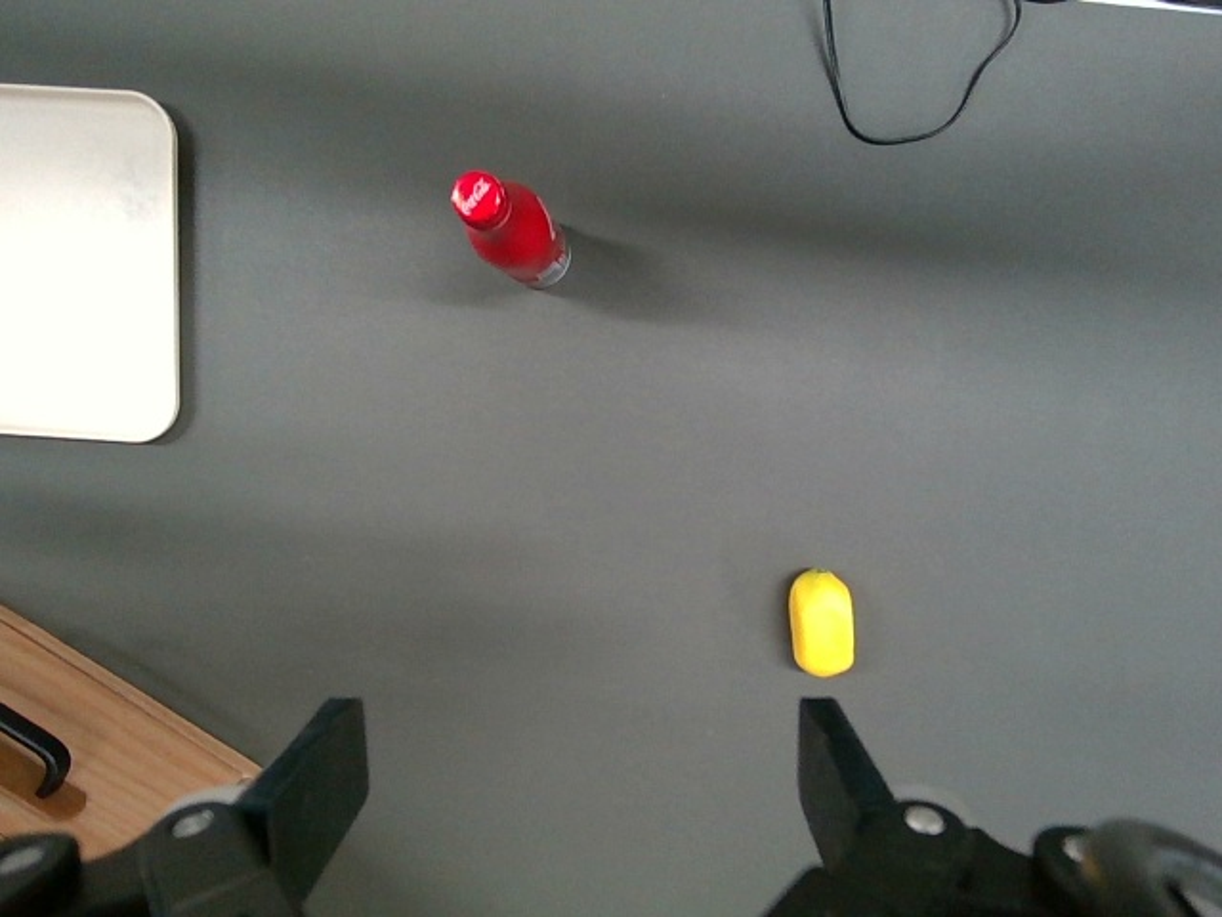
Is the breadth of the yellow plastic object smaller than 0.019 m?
no

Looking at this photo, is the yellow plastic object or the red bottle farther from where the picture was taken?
yellow plastic object

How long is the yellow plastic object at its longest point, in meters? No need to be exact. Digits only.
0.09

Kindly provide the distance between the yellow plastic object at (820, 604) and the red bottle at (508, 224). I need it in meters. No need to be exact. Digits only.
0.34

